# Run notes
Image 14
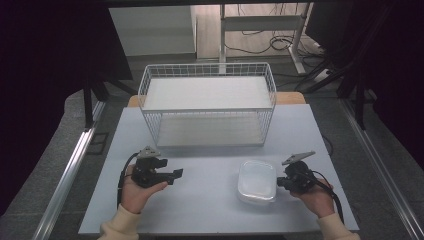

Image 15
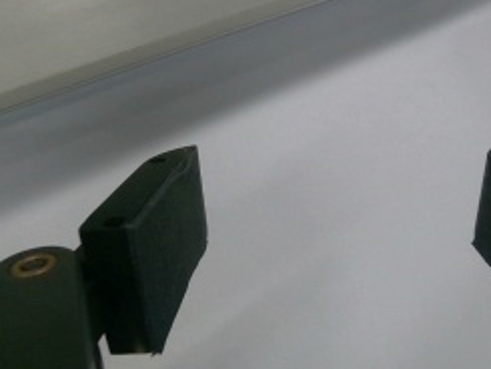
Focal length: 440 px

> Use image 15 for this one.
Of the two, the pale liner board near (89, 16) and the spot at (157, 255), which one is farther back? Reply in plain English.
Between the pale liner board near (89, 16) and the spot at (157, 255), the one lying at greater depth is the pale liner board near (89, 16).
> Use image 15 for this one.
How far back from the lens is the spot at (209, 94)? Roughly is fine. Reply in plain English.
Relative to the camera, the spot at (209, 94) sits at a depth of 223 mm.
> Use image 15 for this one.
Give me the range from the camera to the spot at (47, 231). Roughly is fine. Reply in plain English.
The spot at (47, 231) is at a depth of 183 mm.
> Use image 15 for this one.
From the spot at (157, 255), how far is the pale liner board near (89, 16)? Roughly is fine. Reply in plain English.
Between the spot at (157, 255) and the pale liner board near (89, 16), the distance is 182 mm.
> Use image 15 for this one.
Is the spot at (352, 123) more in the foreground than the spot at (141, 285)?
No.
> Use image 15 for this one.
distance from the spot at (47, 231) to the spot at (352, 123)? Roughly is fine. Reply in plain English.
Taking depth into account, the spot at (47, 231) and the spot at (352, 123) are 148 mm apart.
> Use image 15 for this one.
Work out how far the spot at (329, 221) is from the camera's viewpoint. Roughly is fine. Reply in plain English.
Measured from the camera, the spot at (329, 221) is 196 mm away.
